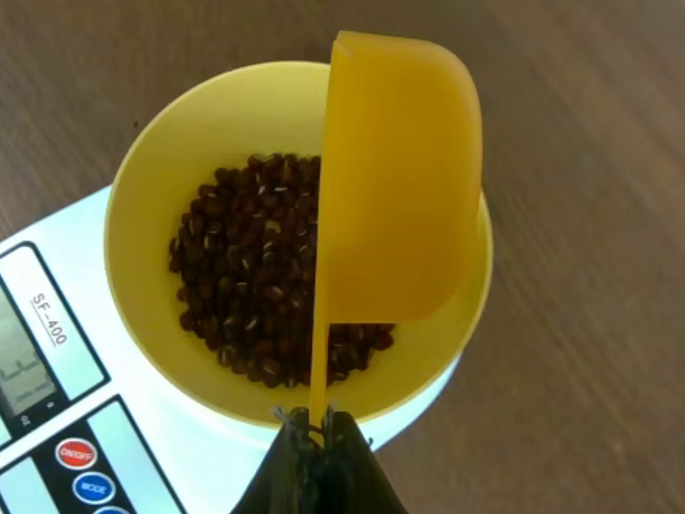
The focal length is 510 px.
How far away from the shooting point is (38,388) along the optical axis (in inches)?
7.49

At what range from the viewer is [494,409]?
23.7cm

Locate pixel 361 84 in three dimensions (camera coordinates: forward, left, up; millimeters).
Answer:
(98, -4, 34)

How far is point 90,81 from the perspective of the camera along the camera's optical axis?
0.816 ft

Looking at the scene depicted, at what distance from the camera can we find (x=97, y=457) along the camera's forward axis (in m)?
0.19

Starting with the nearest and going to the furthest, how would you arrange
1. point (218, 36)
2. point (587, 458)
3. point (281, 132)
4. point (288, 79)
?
point (288, 79) < point (281, 132) < point (587, 458) < point (218, 36)

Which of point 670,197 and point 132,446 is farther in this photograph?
point 670,197

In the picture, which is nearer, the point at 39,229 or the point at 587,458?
the point at 39,229

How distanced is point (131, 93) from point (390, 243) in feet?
0.68

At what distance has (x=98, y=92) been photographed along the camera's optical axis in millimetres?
248

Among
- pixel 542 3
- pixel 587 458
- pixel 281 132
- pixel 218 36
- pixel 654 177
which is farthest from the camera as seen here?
pixel 542 3

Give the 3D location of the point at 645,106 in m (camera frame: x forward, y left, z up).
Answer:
(0.302, -0.180, 0.090)

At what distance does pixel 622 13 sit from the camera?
0.32 metres

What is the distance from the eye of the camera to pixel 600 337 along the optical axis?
25.7 cm

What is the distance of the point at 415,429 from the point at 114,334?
13.6 cm

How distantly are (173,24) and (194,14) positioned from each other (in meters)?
0.01

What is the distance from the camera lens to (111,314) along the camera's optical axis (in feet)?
0.65

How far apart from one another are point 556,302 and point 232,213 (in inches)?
6.66

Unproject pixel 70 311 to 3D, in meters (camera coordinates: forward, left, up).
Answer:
(0.197, 0.108, -0.022)

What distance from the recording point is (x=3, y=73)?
24.2 cm

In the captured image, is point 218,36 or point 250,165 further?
point 218,36

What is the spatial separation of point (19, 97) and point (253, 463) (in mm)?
207

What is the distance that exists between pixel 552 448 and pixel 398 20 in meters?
0.24
